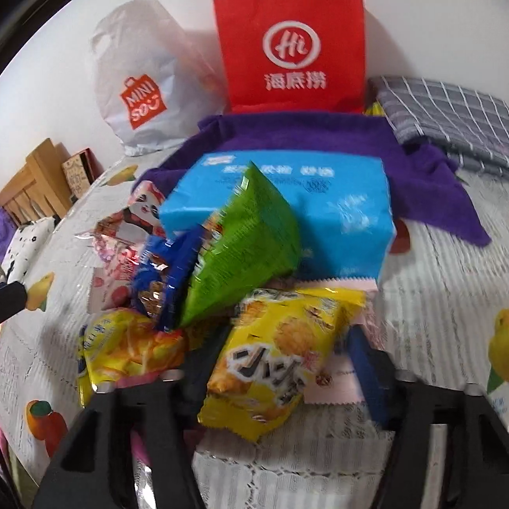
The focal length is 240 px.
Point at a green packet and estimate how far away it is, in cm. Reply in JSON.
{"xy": [250, 246], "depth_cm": 10.8}
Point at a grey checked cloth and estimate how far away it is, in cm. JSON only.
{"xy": [433, 117], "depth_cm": 26.9}
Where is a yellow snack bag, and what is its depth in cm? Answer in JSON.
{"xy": [281, 340], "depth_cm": 8.3}
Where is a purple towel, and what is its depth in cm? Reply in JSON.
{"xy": [426, 193], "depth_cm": 18.3}
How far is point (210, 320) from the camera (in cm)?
11.9
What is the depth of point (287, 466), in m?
0.094
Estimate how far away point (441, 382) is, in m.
0.114
